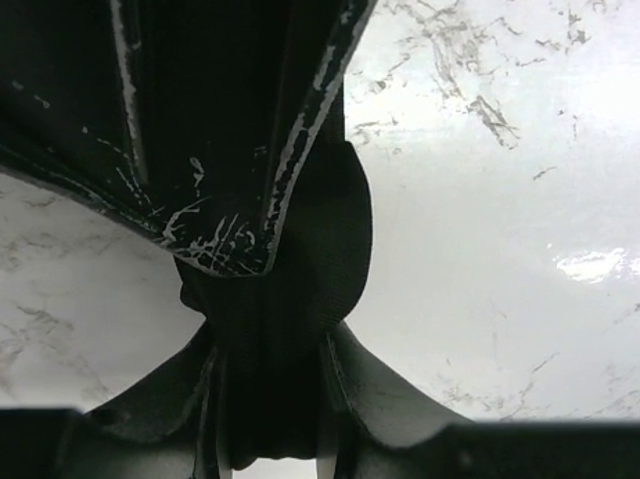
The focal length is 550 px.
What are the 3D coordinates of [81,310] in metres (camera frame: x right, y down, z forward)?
(-0.063, 0.019, 0.140)

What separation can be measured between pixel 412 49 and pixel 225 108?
72 mm

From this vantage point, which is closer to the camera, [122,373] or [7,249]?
[7,249]

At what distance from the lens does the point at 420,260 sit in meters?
0.158

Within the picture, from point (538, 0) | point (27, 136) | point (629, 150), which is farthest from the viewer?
point (629, 150)

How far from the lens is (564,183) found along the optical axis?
157 millimetres

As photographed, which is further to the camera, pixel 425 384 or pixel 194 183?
pixel 425 384

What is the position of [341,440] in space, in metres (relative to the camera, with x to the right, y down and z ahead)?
(0.003, 0.029, 0.079)

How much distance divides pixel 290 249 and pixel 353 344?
0.074 feet

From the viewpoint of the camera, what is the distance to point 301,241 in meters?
0.108

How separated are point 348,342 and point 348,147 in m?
0.046

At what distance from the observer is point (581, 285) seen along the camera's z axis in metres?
0.176

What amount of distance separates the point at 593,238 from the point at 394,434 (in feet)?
0.428

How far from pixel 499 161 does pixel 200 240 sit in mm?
91

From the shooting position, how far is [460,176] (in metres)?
0.148

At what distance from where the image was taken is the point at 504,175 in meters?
0.151

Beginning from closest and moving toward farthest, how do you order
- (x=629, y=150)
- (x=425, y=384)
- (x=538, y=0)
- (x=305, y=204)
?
(x=305, y=204) → (x=538, y=0) → (x=629, y=150) → (x=425, y=384)

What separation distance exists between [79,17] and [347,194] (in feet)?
0.231

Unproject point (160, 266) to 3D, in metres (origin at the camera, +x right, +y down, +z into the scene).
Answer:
(-0.042, 0.007, 0.140)

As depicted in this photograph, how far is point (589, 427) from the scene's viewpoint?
35mm

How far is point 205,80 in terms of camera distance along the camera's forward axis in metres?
0.069

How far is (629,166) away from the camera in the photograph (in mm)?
160

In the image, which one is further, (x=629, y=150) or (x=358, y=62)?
(x=629, y=150)
